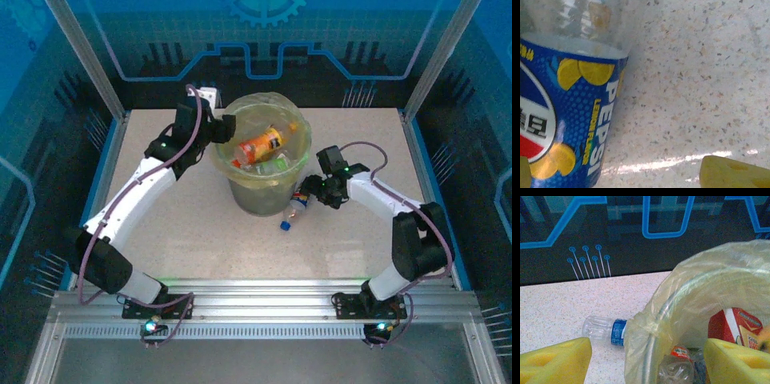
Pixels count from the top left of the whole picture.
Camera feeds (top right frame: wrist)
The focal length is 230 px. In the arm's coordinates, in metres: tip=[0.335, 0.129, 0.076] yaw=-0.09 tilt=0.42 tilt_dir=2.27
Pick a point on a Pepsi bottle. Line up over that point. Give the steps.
Pepsi bottle: at (569, 115)
Going straight down, the gripper lands at: (642, 117)
Offset right in the picture ≈ -0.025 m
Offset up in the picture ≈ 0.017 m
Picture right, in the arm's axes = (cos(yaw), sin(yaw)) = (cos(-0.09), sin(-0.09)) = (0.996, -0.090)
Picture up, in the arm's axes = (-sin(yaw), cos(yaw)) = (0.090, 0.996)
Move = offset right · picture right + offset up · picture up = -0.025 · (0.996, -0.090) + 0.017 · (0.090, 0.996) = (-0.023, 0.019) m
Goal = tip + move = (0.335, 0.129) + (-0.023, 0.019) = (0.312, 0.148) m
Length of the move = √((-0.023)² + 0.019²) = 0.030 m
Lined up to begin with (within 0.02 m)? 0.030 ≥ 0.02, so no
